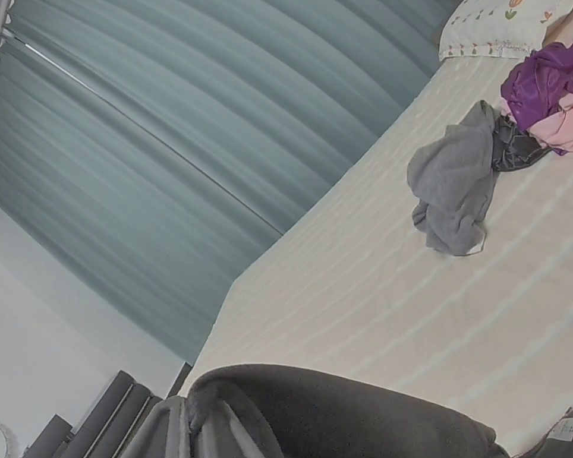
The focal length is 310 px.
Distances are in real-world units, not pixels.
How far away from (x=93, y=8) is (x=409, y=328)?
2.188 metres

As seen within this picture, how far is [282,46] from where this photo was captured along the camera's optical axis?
1484 mm

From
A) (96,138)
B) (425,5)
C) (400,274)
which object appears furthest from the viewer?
(96,138)

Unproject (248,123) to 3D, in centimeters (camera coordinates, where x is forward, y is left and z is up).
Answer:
(167.3, 18.8, 58.5)

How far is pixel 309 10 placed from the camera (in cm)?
139.6

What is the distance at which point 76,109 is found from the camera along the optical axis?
1.677m

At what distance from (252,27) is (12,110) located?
1977 millimetres

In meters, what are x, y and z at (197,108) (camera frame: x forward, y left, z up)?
(1.653, 0.479, 0.698)

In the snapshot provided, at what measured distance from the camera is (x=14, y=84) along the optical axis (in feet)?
5.236

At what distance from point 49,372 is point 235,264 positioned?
1.904 metres

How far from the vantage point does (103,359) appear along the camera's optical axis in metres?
2.121

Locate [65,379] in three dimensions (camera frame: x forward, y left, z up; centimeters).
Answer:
(198.9, 181.1, -133.1)

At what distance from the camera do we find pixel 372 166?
3.913 feet

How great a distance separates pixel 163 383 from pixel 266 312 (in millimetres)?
1951

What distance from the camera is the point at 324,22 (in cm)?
141.7

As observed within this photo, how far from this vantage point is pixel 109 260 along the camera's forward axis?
221.6 cm

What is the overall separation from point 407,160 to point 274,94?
919 millimetres

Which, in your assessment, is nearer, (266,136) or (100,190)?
(266,136)

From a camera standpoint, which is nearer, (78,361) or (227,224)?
(227,224)

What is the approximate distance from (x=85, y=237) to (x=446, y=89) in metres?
2.530

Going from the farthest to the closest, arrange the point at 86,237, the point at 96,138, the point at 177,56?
the point at 86,237, the point at 96,138, the point at 177,56

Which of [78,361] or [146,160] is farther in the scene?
[78,361]

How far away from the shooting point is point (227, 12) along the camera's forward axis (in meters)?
1.413
